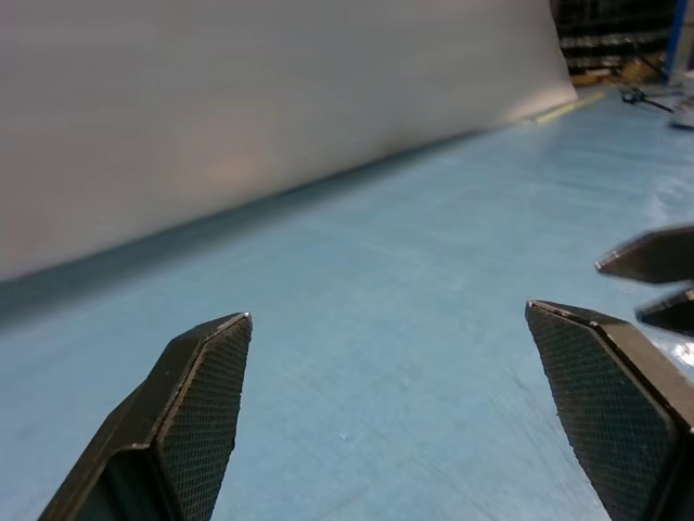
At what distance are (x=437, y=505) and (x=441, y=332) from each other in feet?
0.44

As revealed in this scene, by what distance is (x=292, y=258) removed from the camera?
0.44 metres

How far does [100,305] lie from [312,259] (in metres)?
0.20

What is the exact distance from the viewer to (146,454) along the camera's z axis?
60mm

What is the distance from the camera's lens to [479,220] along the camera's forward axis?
0.48 meters

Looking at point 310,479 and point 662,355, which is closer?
point 662,355

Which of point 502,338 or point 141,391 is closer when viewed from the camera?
point 141,391

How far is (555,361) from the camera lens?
0.09 meters

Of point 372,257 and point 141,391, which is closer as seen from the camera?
point 141,391

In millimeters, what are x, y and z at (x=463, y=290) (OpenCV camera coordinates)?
(98, 21, 361)

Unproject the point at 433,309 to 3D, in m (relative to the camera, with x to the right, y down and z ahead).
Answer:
(0.068, 0.036, 0.341)

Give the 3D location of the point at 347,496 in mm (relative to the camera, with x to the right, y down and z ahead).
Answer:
(0, 113, 209)

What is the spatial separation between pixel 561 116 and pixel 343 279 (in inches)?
29.53

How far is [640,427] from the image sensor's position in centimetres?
6.6

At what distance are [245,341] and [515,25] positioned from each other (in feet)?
3.21

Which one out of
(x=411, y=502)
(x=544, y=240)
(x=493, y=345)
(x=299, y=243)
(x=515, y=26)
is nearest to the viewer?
(x=411, y=502)

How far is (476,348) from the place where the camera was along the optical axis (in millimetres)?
296

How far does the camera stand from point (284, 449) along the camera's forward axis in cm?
23.7

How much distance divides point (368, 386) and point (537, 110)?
964 millimetres

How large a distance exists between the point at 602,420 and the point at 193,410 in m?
0.07

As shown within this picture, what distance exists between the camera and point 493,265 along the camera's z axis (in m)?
0.39

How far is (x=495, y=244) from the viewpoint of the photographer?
1.407 ft

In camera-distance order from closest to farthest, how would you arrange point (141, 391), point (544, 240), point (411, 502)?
point (141, 391), point (411, 502), point (544, 240)
